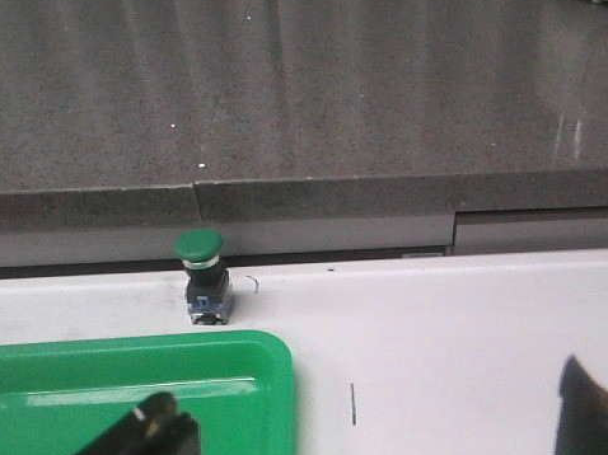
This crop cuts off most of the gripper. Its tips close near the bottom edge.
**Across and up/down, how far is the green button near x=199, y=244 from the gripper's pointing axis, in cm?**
You'd move 13.2 cm left and 9.0 cm down.

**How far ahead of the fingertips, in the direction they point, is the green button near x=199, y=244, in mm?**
Approx. 367 mm.

